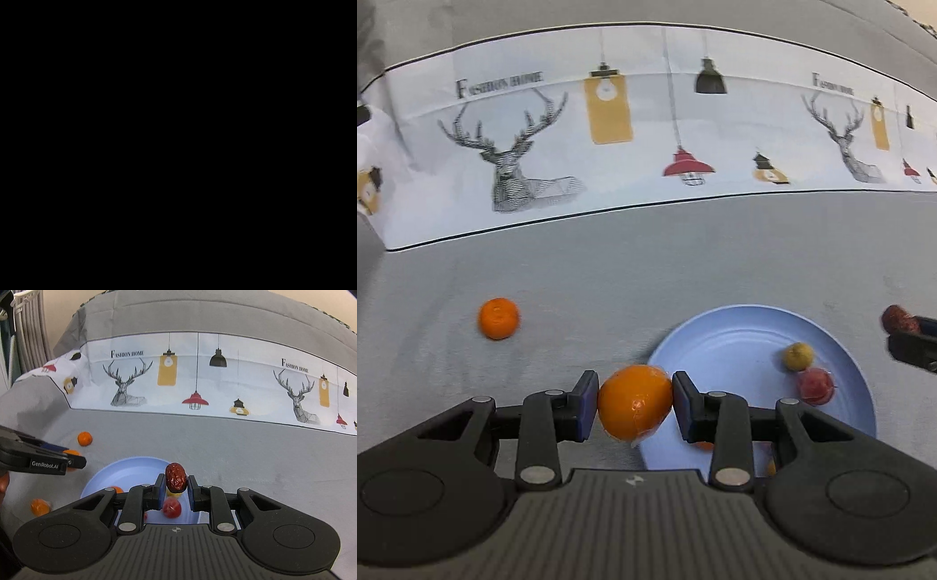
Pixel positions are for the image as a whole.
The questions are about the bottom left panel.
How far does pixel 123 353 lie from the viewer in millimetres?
531

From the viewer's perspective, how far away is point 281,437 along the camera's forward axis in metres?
0.391

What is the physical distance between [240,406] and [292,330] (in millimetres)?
381

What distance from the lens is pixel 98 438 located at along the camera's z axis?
1.302ft

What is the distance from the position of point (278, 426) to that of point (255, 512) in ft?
1.491

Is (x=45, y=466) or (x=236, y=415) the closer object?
(x=45, y=466)

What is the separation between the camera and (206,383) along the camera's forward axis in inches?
20.26

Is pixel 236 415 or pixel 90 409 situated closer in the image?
pixel 236 415

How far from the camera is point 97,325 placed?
0.480m

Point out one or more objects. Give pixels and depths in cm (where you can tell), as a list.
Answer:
- dark red date (176,477): 14.4 cm
- white printed band (200,384)

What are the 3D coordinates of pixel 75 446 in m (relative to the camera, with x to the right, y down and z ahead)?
(-0.259, 0.017, 0.372)

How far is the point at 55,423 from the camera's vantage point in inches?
16.95

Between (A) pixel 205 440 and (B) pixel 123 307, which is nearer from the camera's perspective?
(A) pixel 205 440

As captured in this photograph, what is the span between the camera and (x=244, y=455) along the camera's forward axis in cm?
34.6

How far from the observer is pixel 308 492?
25.6 centimetres

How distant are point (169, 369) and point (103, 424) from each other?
0.914ft

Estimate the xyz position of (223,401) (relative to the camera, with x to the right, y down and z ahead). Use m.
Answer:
(0.145, -0.118, 0.500)

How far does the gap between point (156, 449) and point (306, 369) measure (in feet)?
1.994
